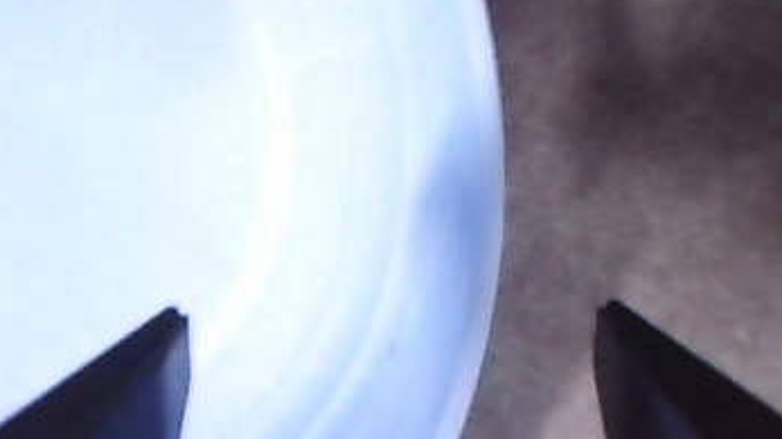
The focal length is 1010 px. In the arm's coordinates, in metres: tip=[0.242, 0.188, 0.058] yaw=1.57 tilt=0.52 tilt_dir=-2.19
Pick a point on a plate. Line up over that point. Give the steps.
Plate: at (73, 16)
Where the gripper would land: (447, 303)
Gap right in the picture ≈ -0.073 m
Gap up in the picture ≈ 0.037 m
Picture right, in the arm's axes = (cos(yaw), sin(yaw)) = (cos(1.57), sin(1.57)) = (0.001, 1.000)
Picture up, in the arm's axes = (-sin(yaw), cos(yaw)) = (-1.000, 0.001)
Move = gap right × picture right + gap up × picture up = -0.073 × (0.001, 1.000) + 0.037 × (-1.000, 0.001) = (-0.037, -0.073) m
Goal = tip + move = (0.242, 0.188) + (-0.037, -0.073) = (0.205, 0.115) m
Length of the move = √((-0.037)² + (-0.073)²) = 0.082 m
Lined up already (within 0.02 m)? 0.082 ≥ 0.02, so no
